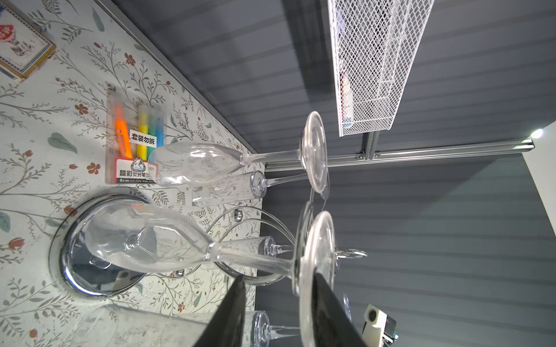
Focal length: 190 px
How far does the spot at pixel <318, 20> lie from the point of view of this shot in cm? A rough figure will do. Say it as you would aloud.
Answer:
thirty-six centimetres
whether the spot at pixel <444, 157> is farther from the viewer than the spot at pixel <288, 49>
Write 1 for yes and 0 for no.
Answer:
1
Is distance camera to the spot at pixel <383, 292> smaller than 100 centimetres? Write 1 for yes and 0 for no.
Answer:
1
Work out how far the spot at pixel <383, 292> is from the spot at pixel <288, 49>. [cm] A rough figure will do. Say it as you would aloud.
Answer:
seventy-six centimetres
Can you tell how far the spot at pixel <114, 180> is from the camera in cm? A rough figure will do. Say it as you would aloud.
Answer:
thirty-one centimetres
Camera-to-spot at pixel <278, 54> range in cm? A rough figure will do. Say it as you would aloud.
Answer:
forty-three centimetres
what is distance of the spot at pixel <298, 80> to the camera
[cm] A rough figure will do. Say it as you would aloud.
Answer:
forty-nine centimetres
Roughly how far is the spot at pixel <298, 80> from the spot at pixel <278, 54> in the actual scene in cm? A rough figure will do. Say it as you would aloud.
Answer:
eight centimetres
